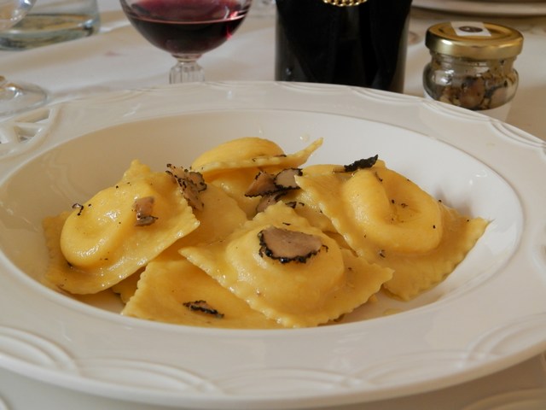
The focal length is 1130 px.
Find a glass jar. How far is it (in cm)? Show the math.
Position in the image: (473, 66)
Edge pixels: (425, 40), (516, 89)
Size in pixels = sqrt((516 - 425)^2 + (89 - 40)^2) = 103 px
Physical size ≈ 5.2 cm
Depth = focal length * physical size / size in pixels = 1130 * 5.2 / 103 = 57.0 cm
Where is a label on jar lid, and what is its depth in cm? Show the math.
Position in the image: (470, 29)
Edge pixels: (451, 26), (490, 33)
Size in pixels = sqrt((490 - 451)^2 + (33 - 26)^2) = 40 px
Physical size ≈ 2.0 cm
Depth = focal length * physical size / size in pixels = 1130 * 2.0 / 40 = 56.5 cm
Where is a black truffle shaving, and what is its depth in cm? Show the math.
Position in the image: (288, 244)
Edge pixels: (259, 242), (327, 248)
Size in pixels = sqrt((327 - 259)^2 + (248 - 242)^2) = 68 px
Physical size ≈ 2.5 cm
Depth = focal length * physical size / size in pixels = 1130 * 2.5 / 68 = 41.5 cm
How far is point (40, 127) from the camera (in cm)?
50.5
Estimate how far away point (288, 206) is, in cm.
45.7
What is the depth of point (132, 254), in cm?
43.7
